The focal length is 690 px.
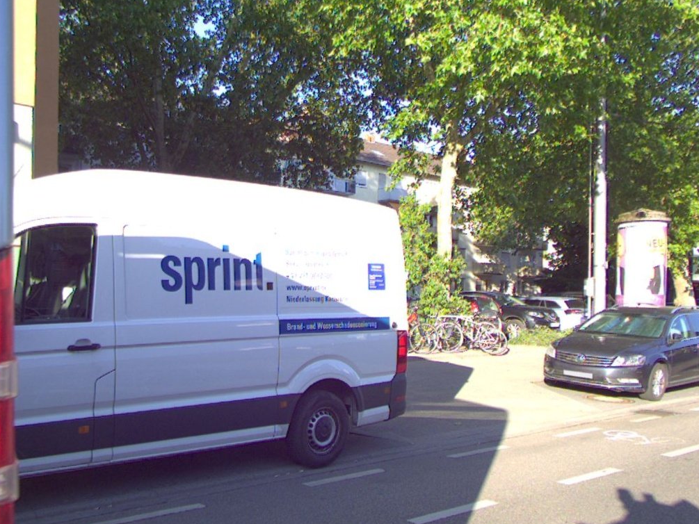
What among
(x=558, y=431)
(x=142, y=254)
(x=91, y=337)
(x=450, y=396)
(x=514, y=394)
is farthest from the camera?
(x=514, y=394)

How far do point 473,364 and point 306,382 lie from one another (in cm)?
863

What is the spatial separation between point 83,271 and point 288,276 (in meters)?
1.85

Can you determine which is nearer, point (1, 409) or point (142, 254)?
point (1, 409)

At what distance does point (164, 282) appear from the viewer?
5.34 m

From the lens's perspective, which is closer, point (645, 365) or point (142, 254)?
point (142, 254)

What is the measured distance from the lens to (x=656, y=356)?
39.1ft

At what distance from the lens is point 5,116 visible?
1.02m

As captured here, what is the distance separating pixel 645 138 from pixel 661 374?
16869mm

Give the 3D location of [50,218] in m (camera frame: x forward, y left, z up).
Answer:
(4.74, 2.16, 0.31)

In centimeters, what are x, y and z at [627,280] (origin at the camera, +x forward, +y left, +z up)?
(2458, -900, -65)

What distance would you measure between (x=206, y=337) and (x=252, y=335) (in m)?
0.48

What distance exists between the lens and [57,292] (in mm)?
5511

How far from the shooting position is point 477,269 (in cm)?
6966

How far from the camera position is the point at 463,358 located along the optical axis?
15.3 m

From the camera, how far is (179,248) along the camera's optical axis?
5.49 m

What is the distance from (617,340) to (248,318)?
8214 millimetres

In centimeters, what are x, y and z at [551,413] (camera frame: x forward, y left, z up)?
(996, -273, -203)

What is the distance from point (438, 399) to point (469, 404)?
47 centimetres

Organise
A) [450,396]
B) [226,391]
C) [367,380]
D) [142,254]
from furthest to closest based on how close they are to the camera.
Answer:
[450,396] > [367,380] > [226,391] > [142,254]

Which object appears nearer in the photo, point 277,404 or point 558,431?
point 277,404

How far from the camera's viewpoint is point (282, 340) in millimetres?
6114

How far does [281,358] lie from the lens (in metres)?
6.11
